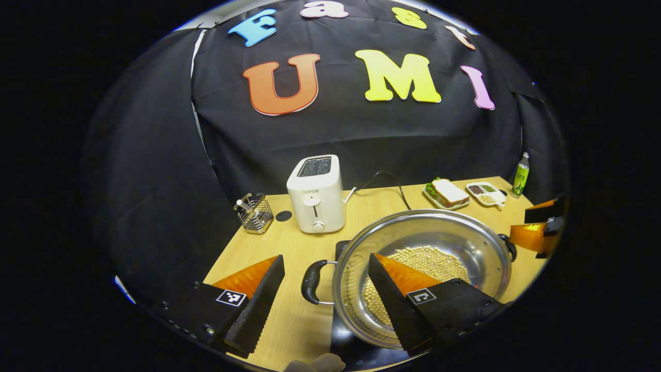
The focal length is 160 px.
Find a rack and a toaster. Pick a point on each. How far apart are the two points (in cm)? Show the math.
Rack: at (254, 213), depth ≈ 36.7 cm
Toaster: at (316, 194), depth ≈ 32.4 cm
Offset across the image ≈ 16.4 cm
Depth offset = 36.7 - 32.4 = 4.3 cm
Total distance = √(offset across the image² + depth offset²) = √(16.4² + 4.3²) = 17.0 cm
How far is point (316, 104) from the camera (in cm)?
49.6
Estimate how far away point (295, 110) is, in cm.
50.4
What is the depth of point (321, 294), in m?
0.225
